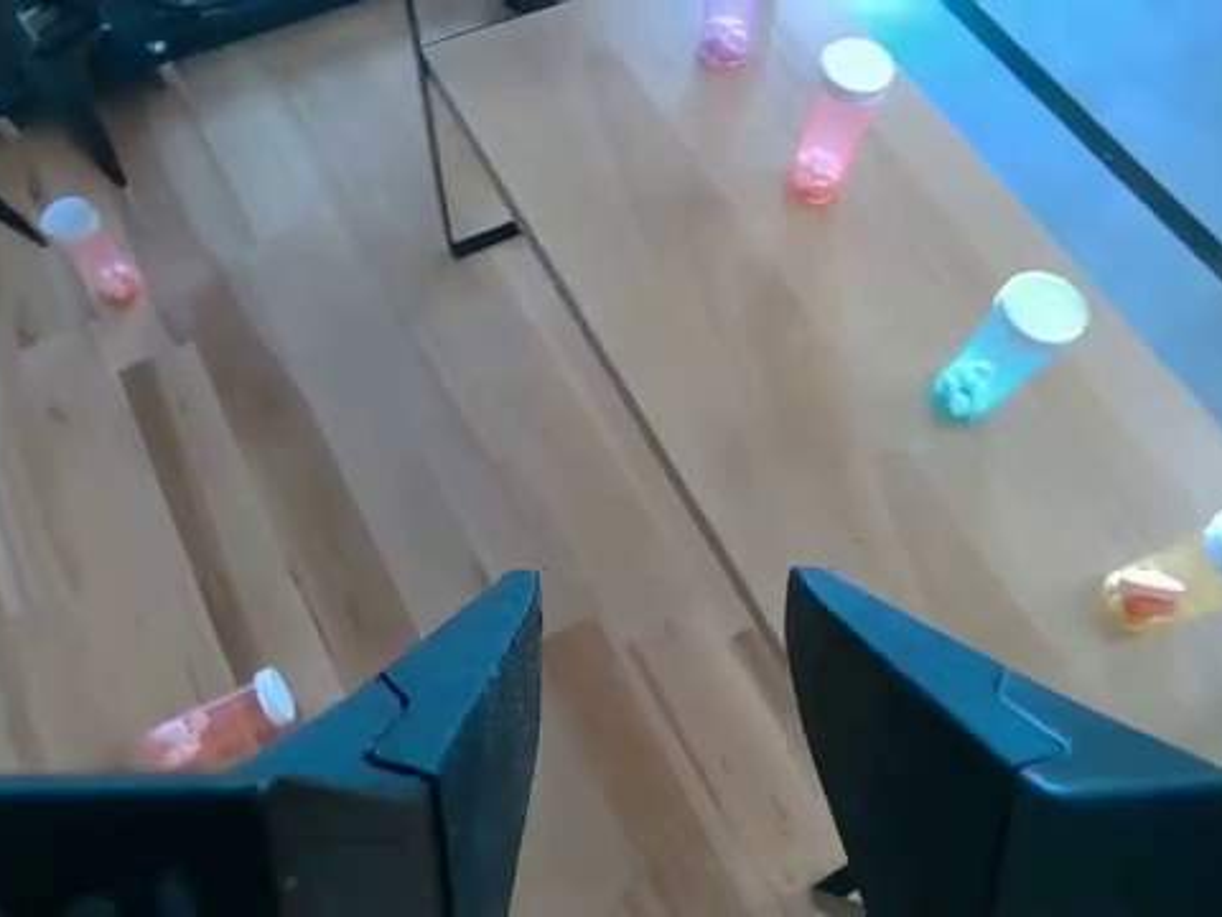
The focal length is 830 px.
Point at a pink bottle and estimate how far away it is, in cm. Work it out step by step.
Location: (70, 220)
Opposite edges: (53, 201), (134, 302)
Apparent size = sqrt((134 - 53)^2 + (302 - 201)^2) = 129 px
True size ≈ 6.9 cm
Distance from the camera = focal length * true size / apparent size = 830 * 6.9 / 129 = 44.4 cm
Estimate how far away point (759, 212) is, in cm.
34.6
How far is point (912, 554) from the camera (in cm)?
28.8
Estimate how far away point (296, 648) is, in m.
0.406
